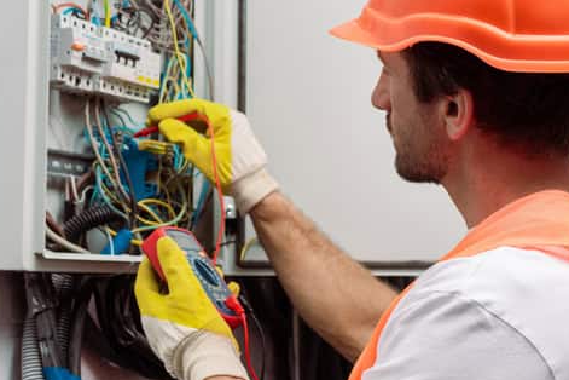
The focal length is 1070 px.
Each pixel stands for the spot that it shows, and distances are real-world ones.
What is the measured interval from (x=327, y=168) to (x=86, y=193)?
0.40 m

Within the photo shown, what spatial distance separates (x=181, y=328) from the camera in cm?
137

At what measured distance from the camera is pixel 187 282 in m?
1.39

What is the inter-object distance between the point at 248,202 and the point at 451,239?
1.07ft

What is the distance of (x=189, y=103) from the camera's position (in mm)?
1654

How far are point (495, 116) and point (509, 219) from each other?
139mm

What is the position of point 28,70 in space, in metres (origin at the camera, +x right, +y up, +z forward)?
(-0.33, 0.15, 1.38)

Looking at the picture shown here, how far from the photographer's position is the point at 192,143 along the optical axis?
5.40ft

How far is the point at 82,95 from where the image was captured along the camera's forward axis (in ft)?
5.29

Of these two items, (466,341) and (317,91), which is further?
(317,91)

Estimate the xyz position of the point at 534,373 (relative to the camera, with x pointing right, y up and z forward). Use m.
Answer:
(0.22, -0.16, 0.95)

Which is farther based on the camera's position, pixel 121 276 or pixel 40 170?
pixel 121 276

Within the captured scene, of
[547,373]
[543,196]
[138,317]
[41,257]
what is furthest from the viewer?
[138,317]

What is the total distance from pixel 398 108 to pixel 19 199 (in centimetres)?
50

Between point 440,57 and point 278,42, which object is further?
point 278,42

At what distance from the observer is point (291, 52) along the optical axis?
5.89ft

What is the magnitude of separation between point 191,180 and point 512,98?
720 mm

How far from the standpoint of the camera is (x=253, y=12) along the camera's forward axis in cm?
183

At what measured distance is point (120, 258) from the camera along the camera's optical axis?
1.51 m

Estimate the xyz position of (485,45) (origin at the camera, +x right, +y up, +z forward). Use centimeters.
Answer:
(22, 16, 115)

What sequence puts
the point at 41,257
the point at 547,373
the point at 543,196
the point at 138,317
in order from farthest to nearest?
the point at 138,317 → the point at 41,257 → the point at 543,196 → the point at 547,373

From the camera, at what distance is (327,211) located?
5.80ft

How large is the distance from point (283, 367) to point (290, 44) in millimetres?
692
